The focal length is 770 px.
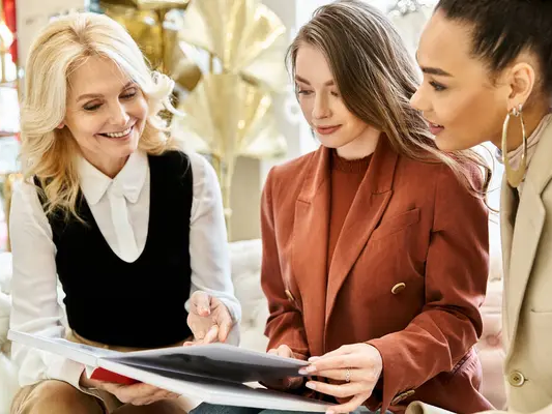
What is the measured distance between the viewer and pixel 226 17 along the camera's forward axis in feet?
9.47

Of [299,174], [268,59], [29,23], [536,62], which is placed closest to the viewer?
[536,62]

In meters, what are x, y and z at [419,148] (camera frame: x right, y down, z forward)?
(0.28, -0.11, 1.51)

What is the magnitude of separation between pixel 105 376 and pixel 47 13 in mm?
2385

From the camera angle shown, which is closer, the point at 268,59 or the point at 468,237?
the point at 468,237

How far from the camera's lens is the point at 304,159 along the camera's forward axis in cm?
169

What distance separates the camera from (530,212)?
116 centimetres

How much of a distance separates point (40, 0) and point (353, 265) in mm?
2546

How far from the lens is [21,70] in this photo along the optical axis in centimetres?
373

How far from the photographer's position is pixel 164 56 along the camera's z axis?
320 cm

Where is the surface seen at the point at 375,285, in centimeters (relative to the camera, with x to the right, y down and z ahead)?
(19, 15, 147)

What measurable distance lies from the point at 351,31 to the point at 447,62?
1.12 ft

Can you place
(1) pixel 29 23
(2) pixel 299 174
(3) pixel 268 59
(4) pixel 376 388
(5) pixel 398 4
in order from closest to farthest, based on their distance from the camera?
(4) pixel 376 388, (2) pixel 299 174, (5) pixel 398 4, (3) pixel 268 59, (1) pixel 29 23

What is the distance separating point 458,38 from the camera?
115cm

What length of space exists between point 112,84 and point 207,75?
133 cm

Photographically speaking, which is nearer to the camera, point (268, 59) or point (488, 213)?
point (488, 213)

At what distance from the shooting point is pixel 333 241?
5.08 feet

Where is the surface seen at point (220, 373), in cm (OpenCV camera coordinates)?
(-9, 27, 125)

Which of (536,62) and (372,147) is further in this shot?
(372,147)

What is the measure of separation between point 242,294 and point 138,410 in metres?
0.57

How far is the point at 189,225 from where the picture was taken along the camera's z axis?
179 cm

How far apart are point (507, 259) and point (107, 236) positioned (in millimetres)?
891

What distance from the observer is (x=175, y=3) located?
10.2ft
